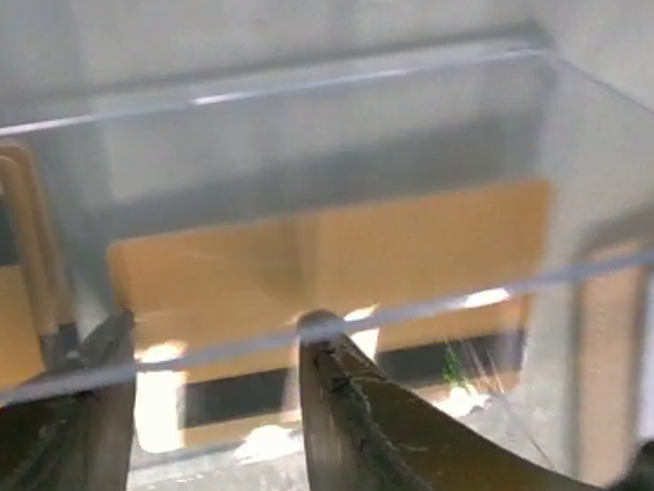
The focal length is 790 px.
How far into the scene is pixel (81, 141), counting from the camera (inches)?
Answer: 5.0in.
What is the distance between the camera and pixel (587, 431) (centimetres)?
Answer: 21.9cm.
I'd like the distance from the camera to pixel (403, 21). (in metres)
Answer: 0.138m.
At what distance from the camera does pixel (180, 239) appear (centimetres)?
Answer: 14.4cm.
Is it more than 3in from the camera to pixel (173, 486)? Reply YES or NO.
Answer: YES.
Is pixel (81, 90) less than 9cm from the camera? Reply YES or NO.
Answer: NO.
